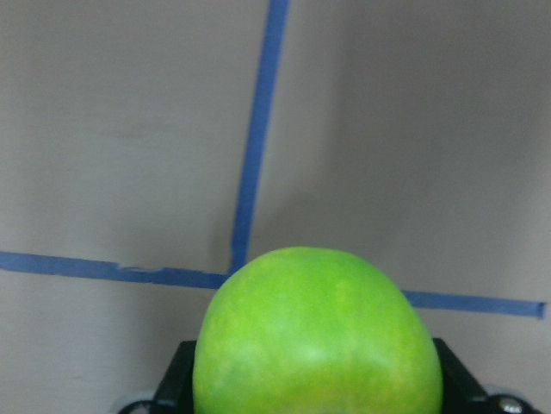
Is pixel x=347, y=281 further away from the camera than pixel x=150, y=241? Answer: no
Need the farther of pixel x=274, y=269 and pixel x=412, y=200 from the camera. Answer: pixel x=412, y=200
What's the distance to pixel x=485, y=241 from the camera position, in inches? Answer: 9.3 in
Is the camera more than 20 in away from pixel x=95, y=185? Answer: no
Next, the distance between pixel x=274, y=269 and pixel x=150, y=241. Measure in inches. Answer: 3.7 in
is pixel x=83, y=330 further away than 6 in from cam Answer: yes
